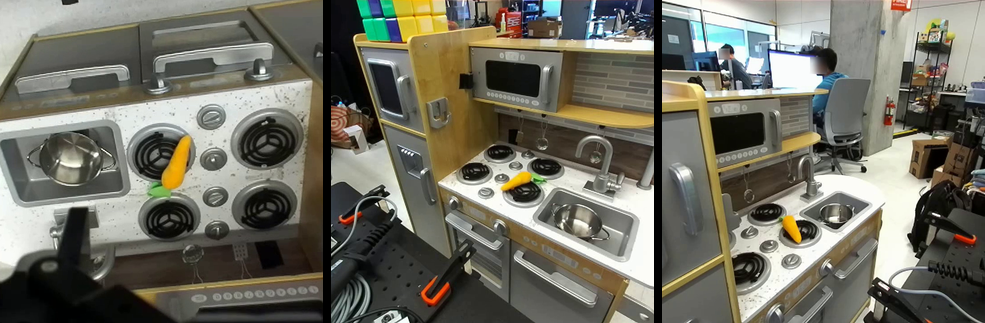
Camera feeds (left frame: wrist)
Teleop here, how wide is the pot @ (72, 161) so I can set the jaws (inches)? 5.0 in
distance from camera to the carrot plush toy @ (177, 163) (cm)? 84.3 cm
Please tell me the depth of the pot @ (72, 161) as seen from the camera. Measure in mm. 889 mm
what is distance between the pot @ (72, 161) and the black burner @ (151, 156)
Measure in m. 0.166 m
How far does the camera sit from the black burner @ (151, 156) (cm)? 85.3 cm
